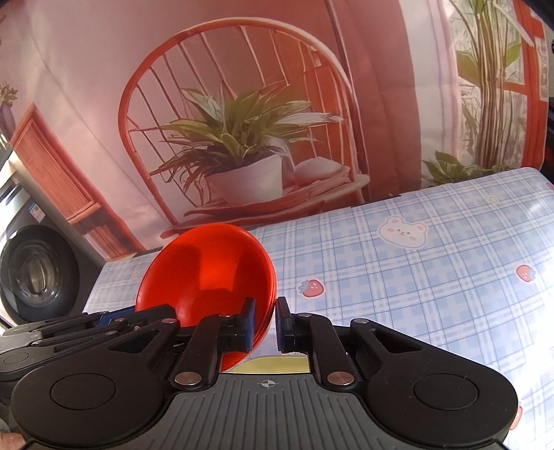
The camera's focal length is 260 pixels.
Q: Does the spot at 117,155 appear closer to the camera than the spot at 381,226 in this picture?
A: nope
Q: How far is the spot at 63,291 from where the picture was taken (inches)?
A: around 38.9 in
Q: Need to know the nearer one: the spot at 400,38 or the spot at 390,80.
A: the spot at 400,38
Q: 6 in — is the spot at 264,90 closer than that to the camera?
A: nope
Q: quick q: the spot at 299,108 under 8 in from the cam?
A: nope
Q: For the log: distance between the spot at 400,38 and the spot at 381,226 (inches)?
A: around 11.4 in
